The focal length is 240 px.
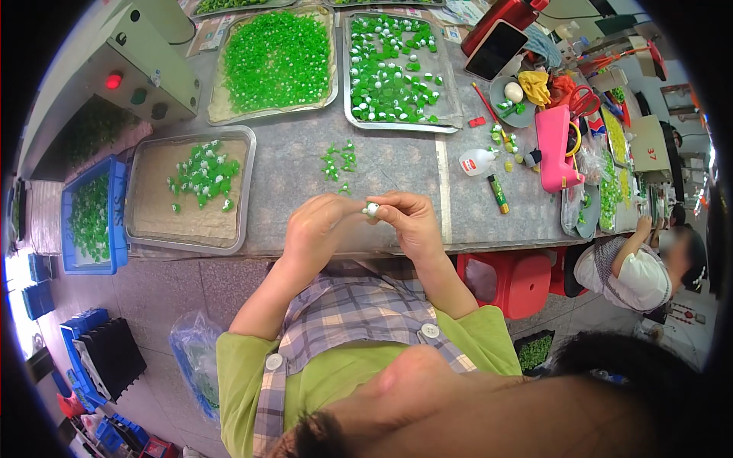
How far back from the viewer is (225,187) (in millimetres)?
321

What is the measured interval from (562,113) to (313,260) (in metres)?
0.59

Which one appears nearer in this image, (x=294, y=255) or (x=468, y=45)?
(x=294, y=255)

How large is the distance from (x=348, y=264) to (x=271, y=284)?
24.5cm

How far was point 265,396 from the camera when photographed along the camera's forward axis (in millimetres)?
186

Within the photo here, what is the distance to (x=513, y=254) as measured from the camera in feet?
2.48

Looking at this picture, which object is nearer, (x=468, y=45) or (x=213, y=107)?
(x=213, y=107)

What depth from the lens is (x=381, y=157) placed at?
370 mm

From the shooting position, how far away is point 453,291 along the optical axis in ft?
1.10

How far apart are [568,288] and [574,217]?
2.246 ft

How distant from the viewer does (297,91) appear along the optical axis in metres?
0.33

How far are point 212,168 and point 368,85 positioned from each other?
0.29 metres

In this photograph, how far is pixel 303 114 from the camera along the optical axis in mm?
339

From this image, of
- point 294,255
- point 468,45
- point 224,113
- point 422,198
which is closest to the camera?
point 294,255

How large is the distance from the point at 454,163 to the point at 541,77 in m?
0.34

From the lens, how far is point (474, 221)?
404mm

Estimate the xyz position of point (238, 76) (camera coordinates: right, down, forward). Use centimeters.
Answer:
(-22.9, -29.3, 29.9)

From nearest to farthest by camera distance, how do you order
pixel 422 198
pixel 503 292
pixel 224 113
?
pixel 422 198, pixel 224 113, pixel 503 292

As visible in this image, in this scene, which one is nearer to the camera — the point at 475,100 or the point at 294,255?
the point at 294,255

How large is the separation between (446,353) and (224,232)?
366 mm

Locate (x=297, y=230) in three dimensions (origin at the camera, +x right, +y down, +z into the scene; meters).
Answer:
(-0.071, -0.010, 0.235)

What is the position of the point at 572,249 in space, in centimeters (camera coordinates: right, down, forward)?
(95.4, 4.3, 76.7)

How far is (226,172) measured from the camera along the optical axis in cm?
32.0
